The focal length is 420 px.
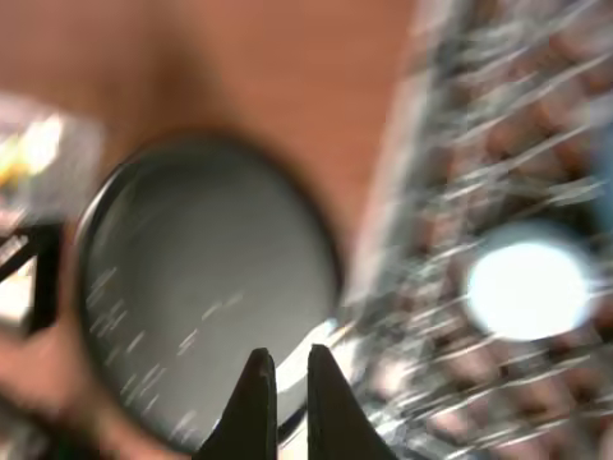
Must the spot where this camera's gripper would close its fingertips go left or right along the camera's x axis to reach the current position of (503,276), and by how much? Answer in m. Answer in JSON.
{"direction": "right", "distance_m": 0.117}

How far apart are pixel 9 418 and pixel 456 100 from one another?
73.3 cm

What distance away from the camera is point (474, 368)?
0.345m

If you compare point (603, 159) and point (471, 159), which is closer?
point (603, 159)

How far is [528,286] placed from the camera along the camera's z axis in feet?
0.780

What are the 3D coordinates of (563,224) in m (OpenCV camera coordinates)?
(0.192, -0.004, 0.310)

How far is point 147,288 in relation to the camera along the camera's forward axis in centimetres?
49.6

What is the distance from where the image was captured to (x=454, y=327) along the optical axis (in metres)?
0.350

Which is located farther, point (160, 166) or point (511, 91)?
point (160, 166)

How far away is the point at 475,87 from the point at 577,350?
21.7cm

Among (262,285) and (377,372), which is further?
(262,285)

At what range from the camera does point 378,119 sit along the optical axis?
38.1cm

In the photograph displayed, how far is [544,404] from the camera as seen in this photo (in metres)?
0.323

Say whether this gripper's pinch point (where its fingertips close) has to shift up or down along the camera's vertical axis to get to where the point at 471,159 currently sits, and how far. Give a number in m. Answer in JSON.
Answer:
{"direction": "up", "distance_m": 0.092}

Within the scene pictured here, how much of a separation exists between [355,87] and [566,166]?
189 mm

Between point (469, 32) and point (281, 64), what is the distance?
0.182 metres

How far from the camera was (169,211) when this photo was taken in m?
0.479

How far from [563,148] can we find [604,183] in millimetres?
75

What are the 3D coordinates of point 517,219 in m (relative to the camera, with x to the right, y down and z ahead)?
(0.163, -0.008, 0.322)

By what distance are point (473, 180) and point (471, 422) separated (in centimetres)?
20.0

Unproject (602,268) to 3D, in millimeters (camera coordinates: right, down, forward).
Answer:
(212, 28, 298)

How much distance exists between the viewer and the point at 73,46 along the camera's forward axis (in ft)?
1.794

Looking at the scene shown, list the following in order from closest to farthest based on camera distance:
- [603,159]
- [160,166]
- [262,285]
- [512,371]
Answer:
1. [603,159]
2. [512,371]
3. [262,285]
4. [160,166]

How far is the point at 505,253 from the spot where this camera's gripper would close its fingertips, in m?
0.192

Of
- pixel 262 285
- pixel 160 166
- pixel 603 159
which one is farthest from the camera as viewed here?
pixel 160 166

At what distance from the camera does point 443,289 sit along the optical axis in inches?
13.77

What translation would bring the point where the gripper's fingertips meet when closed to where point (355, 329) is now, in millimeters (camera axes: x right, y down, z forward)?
(38, 39, 216)
